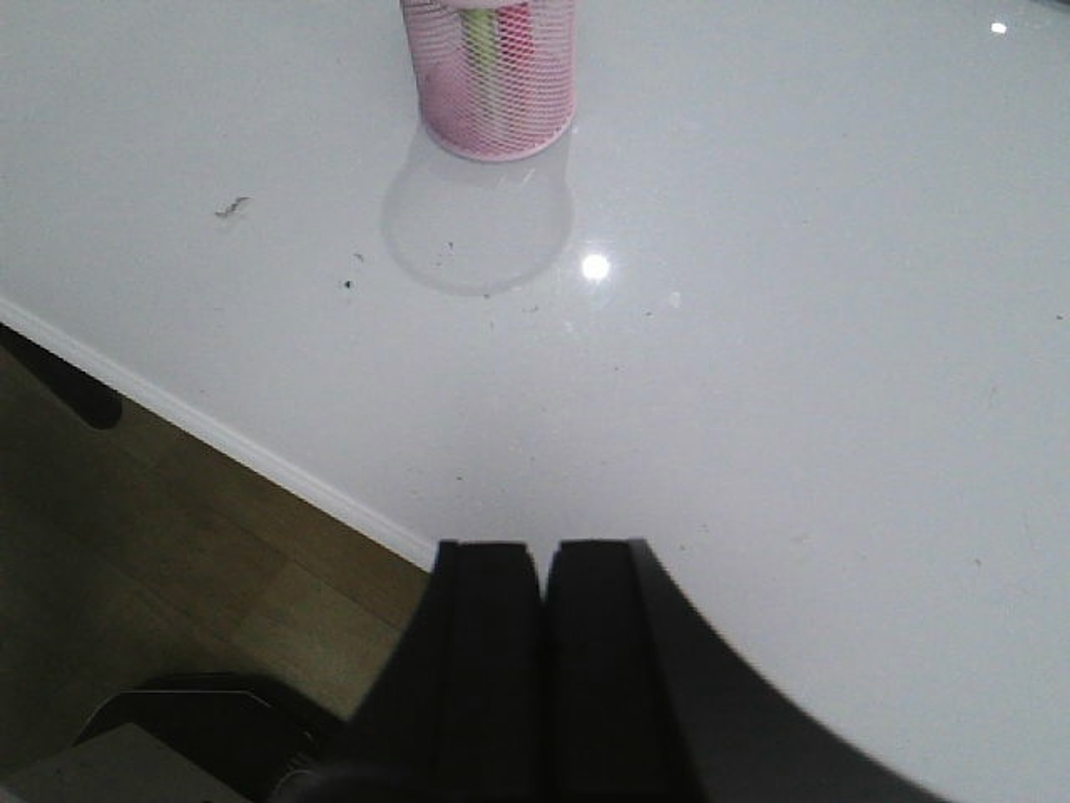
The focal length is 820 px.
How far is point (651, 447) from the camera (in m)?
0.346
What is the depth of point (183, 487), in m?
1.132
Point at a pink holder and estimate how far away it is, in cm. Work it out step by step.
Location: (492, 59)
Edge pixels: (417, 80), (572, 80)
Size in the image = 572 - 417 = 155 px
Physical size ≈ 7.3 cm
Depth = focal length * physical size / size in the image = 820 * 7.3 / 155 = 38.6 cm
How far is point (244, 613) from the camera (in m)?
1.058
